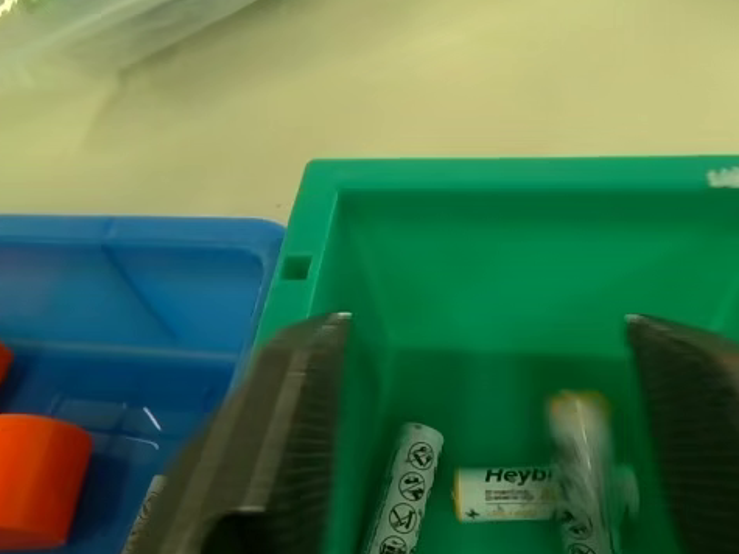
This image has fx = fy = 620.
Which of pixel (374,212) and pixel (31,484) is at the greater distance from the camera?
1) pixel (374,212)
2) pixel (31,484)
Answer: 2
From the camera, how far is pixel (372,249)?
1) 17 centimeters
2) 11 centimeters
Answer: 1
Measure how far pixel (655,441) and pixel (27,352) are from each other.
1) 12 centimeters
2) 23 centimeters
3) 6 centimeters
4) 3 centimeters
Answer: 2
what depth is pixel (571,506) at
1) 29 centimeters
2) 9 centimeters
3) 52 centimeters
4) 17 centimeters
Answer: 4
Distance from pixel (571,506) to pixel (31,484)?
1) 8 centimeters
2) 16 centimeters
Answer: 2
At what distance from the camera does pixel (655,441) appear?
1) 9 centimeters
2) 6 centimeters
Answer: 1
